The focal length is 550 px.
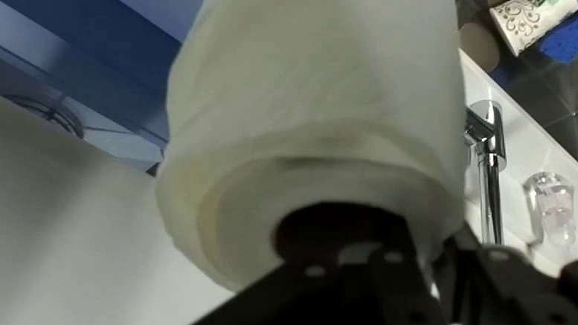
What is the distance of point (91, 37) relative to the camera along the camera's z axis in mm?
727

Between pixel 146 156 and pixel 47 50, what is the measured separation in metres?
0.236

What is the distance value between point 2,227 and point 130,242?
0.115m

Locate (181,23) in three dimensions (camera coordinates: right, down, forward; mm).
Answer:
(-129, -169, 675)

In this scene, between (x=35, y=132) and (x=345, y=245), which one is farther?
(x=35, y=132)

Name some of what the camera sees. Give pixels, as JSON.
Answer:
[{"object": "roll", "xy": [317, 75]}]

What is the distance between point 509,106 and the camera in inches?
33.88

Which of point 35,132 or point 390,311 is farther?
point 35,132

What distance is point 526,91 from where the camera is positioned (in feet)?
3.419

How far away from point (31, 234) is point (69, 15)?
1.082 ft

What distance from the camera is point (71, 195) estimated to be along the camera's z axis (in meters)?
0.524

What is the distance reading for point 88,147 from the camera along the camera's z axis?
1.827 ft

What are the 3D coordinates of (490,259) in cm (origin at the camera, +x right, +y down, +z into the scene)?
(4.7, 2.3, 12.5)

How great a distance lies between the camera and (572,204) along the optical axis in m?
0.940

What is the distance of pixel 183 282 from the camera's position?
0.571 meters

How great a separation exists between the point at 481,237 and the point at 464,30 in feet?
1.164

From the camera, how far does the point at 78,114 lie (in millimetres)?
862

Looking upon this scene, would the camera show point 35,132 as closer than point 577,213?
Yes
